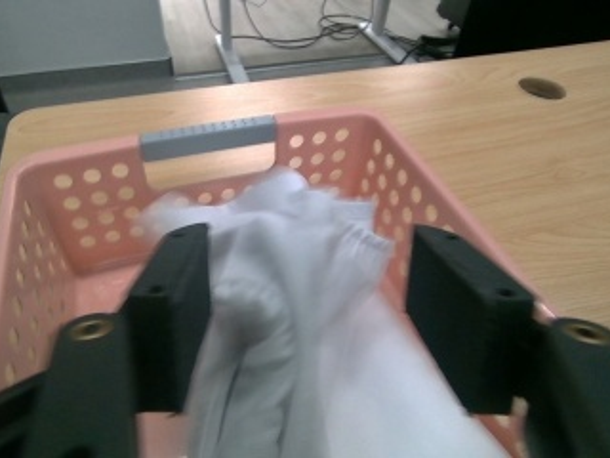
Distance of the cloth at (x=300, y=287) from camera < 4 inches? No.
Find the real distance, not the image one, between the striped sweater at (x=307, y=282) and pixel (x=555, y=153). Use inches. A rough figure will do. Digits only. Not in the image.
